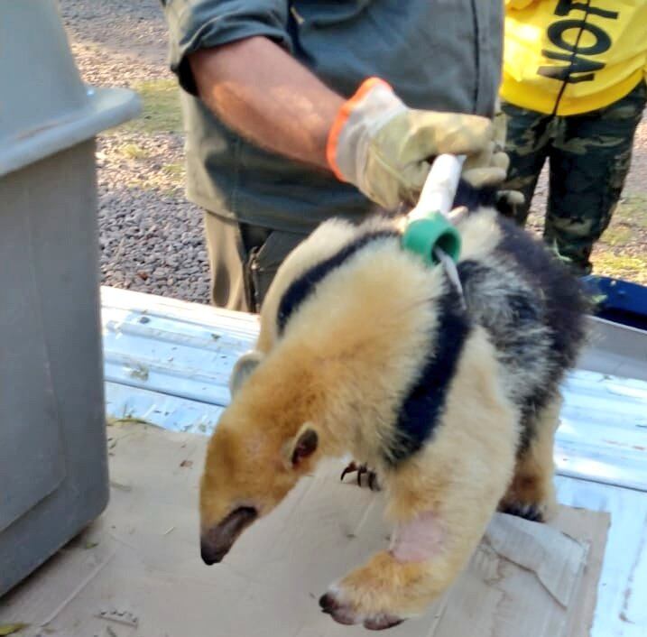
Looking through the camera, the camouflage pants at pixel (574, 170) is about 3.314 m away.
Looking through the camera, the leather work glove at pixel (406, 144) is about 1.771 m away.
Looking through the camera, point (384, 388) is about 1.585 m away.
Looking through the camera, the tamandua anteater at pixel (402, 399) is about 1.581 m away.
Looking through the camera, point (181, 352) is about 2.410 m away.
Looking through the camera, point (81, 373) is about 1.855 m away.
